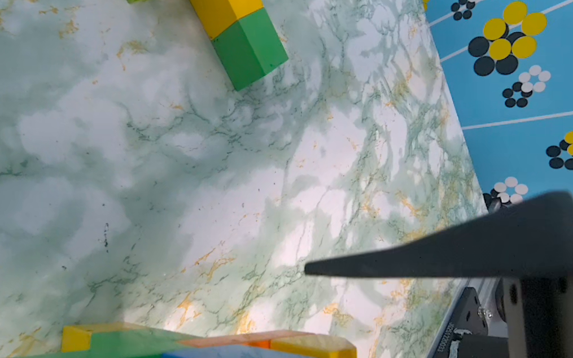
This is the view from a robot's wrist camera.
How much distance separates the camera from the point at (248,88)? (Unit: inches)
about 11.6 in
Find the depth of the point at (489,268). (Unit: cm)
about 11.3 cm
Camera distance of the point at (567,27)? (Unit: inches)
about 22.2 in
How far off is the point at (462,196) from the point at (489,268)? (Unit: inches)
about 19.6 in
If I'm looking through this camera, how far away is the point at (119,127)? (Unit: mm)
about 212 mm
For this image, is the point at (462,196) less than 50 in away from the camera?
yes
